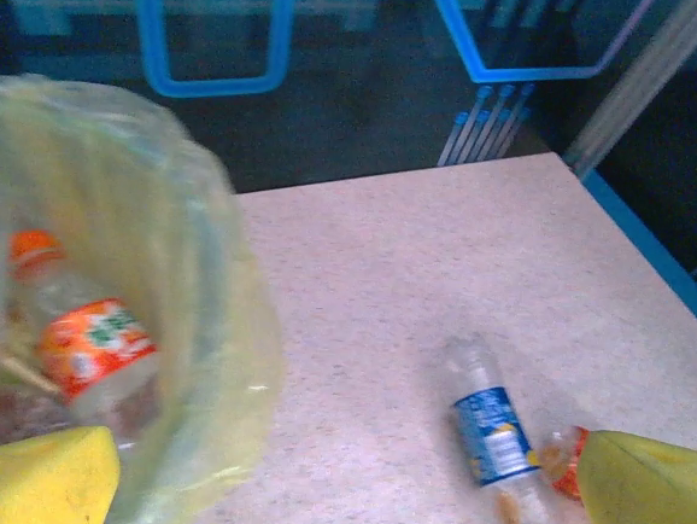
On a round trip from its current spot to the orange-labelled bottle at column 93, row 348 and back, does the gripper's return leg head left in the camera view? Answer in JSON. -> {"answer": "no"}
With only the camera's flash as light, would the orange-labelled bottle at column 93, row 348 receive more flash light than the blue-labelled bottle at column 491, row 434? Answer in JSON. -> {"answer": "yes"}
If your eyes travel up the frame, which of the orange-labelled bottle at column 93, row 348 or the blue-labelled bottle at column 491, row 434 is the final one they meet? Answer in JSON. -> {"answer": "the orange-labelled bottle"}
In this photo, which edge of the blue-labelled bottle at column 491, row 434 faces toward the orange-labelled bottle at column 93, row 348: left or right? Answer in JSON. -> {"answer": "left"}
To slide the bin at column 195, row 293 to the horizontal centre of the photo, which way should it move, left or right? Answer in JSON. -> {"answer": "right"}
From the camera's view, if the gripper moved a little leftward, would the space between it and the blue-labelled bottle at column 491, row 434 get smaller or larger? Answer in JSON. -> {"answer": "larger"}
